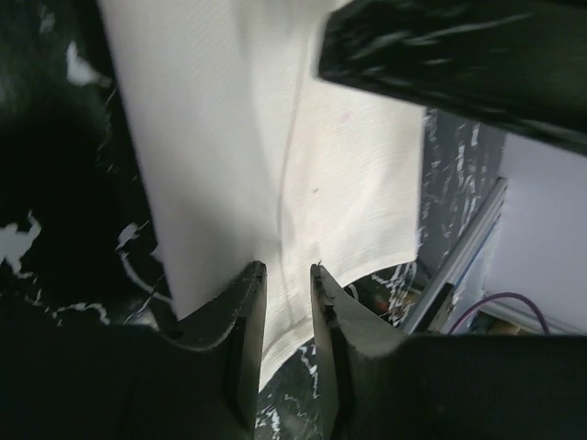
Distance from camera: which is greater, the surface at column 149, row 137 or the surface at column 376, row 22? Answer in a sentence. The surface at column 149, row 137 is further away.
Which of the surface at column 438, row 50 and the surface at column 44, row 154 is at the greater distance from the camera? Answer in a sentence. That's the surface at column 44, row 154.
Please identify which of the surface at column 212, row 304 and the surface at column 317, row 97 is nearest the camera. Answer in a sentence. The surface at column 212, row 304 is the nearer one.
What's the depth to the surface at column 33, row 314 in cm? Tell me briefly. 9.7 centimetres.
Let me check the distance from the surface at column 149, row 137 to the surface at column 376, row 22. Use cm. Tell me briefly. Around 7.1 centimetres, point to point.
